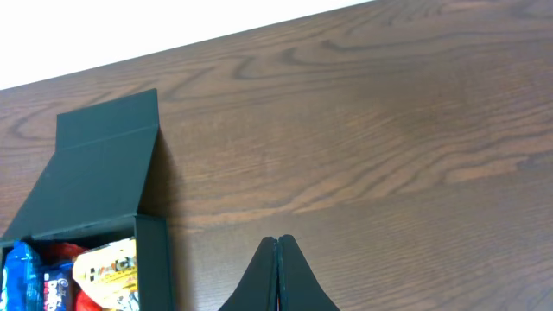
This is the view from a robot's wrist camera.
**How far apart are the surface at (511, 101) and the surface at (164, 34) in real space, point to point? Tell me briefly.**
My estimate is 590 millimetres.

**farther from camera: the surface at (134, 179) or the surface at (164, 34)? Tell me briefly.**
I think the surface at (164, 34).

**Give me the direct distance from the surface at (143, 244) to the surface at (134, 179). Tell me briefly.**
I'd say 96 millimetres.

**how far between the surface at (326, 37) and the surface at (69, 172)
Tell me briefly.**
Around 489 millimetres.

